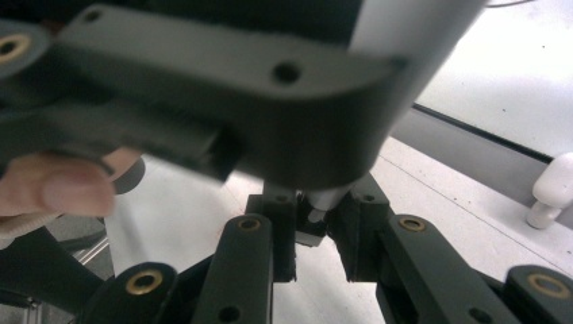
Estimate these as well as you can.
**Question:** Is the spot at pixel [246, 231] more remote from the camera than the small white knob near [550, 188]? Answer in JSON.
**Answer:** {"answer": false}

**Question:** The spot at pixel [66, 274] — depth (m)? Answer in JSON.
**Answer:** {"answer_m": 0.394}

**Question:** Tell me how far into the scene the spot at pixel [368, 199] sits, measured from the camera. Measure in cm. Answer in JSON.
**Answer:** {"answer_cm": 8.9}

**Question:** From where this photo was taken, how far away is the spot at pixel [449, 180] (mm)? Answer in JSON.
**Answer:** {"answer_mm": 167}

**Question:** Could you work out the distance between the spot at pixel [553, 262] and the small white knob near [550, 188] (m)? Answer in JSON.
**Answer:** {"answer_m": 0.037}

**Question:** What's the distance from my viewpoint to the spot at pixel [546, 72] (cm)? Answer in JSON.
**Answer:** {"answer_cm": 12.4}

